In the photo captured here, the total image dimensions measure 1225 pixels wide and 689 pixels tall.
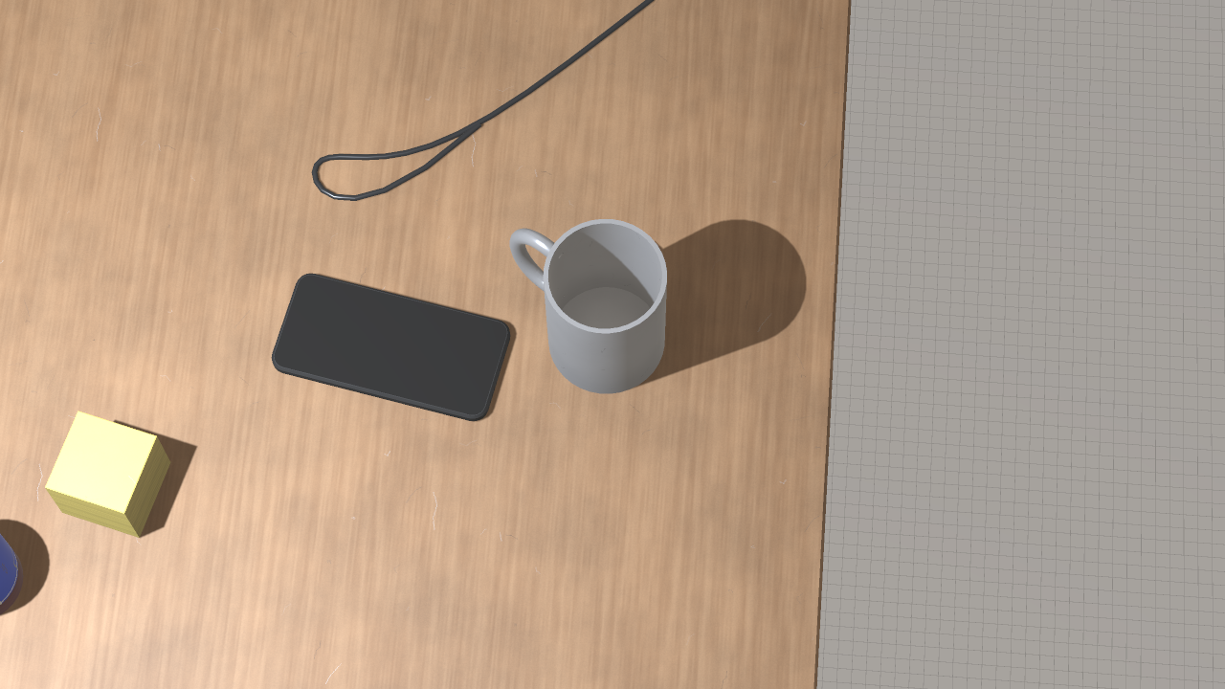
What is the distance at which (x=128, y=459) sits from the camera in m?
1.572

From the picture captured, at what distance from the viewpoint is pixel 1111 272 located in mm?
2396

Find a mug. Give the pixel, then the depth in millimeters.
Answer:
(600, 295), 1661 millimeters

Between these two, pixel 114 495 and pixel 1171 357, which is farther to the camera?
pixel 1171 357

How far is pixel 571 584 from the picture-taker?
1596 millimetres

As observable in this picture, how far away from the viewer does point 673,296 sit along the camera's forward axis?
166.5 centimetres

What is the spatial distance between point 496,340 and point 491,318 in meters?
0.016

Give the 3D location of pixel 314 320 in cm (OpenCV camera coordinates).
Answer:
(-19.1, -1.6, 165.1)

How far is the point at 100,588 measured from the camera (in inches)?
62.87

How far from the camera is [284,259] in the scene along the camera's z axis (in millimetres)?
1676

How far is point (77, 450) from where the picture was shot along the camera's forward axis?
1.574 metres

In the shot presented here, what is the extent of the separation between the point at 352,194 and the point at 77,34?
224 mm

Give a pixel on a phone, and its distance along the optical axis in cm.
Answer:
[391,346], 164.4 cm

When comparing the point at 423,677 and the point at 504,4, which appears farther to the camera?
the point at 504,4

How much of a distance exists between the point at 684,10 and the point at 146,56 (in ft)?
1.193

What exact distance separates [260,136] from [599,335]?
308 millimetres

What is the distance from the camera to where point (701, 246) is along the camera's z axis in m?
1.677

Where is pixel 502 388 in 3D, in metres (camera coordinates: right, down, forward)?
(-0.070, 0.028, 1.642)
